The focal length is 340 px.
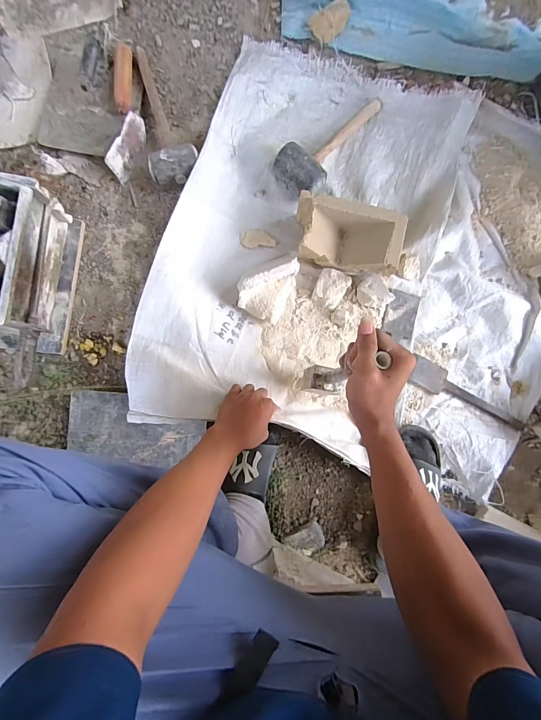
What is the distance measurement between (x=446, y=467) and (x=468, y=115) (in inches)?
28.46

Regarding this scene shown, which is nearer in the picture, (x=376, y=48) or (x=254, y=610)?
(x=254, y=610)

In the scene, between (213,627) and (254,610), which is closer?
(213,627)

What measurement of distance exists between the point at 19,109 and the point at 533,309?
3.613 ft

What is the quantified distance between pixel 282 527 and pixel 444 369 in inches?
17.38

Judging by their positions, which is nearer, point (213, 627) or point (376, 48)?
point (213, 627)

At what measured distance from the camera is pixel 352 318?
0.673 metres

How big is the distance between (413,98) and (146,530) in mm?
903

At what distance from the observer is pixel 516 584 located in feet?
1.386

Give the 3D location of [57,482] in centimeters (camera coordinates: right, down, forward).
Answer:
(-22.0, 12.7, 34.6)

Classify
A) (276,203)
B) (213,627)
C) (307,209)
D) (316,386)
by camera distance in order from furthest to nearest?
(276,203)
(307,209)
(316,386)
(213,627)

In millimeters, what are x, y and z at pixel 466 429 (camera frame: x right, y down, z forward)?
(390, 138, 667)

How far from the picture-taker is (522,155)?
73.5cm

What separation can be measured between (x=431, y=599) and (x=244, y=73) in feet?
2.910

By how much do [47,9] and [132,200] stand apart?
440 mm

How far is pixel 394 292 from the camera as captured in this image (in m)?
0.684

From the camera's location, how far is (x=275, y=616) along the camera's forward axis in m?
0.374

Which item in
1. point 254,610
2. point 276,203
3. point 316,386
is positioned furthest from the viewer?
point 276,203

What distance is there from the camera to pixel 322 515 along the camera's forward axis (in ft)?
2.088

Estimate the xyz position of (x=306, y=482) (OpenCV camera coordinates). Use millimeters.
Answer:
(69, 233, 638)

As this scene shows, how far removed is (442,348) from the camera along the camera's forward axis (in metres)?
0.693

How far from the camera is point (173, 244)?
612 mm

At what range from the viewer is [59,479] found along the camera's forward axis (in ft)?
1.148
